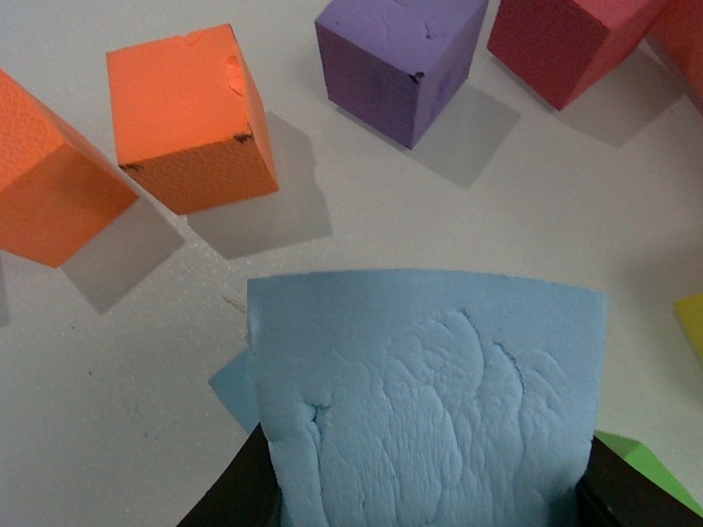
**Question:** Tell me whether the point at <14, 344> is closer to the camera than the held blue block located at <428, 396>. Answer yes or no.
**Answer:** no

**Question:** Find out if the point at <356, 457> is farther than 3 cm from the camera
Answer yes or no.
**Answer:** yes

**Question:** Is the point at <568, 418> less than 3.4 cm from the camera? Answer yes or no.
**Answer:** no

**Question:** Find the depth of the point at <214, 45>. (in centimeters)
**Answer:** 20 cm

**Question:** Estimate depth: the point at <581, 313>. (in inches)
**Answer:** 3 in

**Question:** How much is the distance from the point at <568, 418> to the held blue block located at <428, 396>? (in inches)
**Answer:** 1 in

